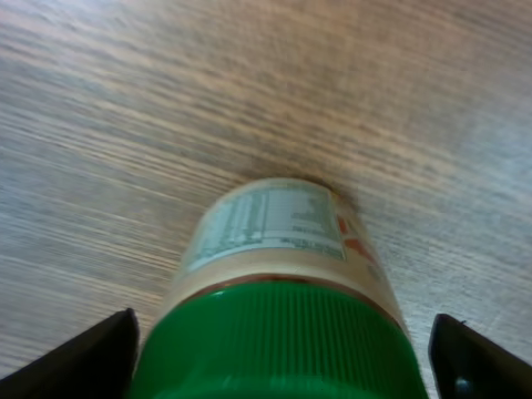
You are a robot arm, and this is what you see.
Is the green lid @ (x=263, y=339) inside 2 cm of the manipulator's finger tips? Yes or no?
No.
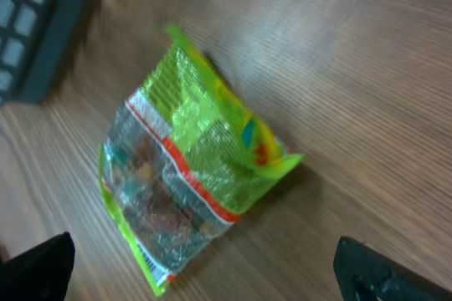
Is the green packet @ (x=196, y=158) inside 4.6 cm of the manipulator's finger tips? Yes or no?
No.
